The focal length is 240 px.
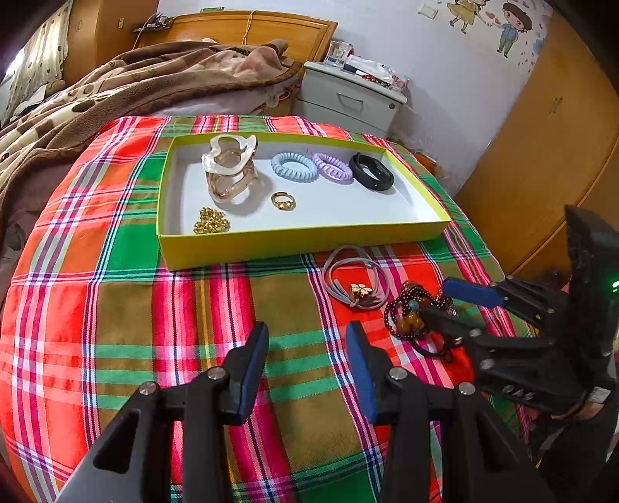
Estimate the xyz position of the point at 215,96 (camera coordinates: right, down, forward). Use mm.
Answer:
(-220, -413, 439)

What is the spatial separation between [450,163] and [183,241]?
59.12 inches

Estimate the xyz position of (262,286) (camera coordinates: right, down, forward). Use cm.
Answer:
(-2.9, 1.4, 15.7)

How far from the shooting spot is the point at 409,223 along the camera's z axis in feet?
0.641

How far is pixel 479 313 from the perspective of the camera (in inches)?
8.16

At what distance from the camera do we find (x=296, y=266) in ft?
0.571

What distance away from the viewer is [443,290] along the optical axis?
18.9cm

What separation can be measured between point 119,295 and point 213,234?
3.14 inches

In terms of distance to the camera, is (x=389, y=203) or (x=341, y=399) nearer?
(x=341, y=399)

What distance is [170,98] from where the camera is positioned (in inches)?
13.81

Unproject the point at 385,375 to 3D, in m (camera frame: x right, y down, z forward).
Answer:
(0.029, 0.040, 0.078)

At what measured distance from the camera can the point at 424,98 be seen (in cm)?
93.4

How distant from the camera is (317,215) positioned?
214mm

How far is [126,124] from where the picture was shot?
0.233 meters

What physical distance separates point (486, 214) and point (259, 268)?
4.097ft

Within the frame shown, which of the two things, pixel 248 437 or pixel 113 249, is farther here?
pixel 113 249

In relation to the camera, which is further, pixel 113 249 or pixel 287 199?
pixel 287 199

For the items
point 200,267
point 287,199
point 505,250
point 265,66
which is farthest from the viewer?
point 505,250

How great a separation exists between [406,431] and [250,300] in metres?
0.119

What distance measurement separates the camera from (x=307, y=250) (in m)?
0.179

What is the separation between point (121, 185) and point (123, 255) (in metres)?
0.095

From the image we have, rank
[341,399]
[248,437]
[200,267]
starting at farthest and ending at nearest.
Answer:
[200,267]
[341,399]
[248,437]

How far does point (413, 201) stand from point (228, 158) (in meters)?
0.225
